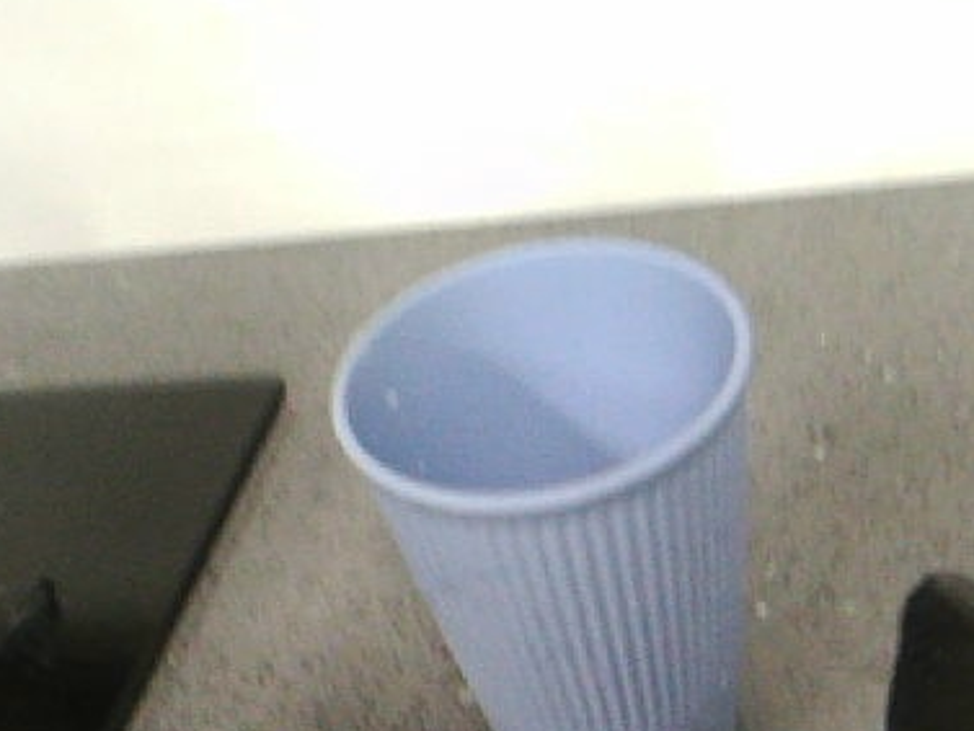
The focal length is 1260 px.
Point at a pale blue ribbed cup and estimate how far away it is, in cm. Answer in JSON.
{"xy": [543, 406], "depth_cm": 28.9}
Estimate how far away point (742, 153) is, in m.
0.479
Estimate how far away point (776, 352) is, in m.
0.407
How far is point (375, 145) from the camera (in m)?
0.503
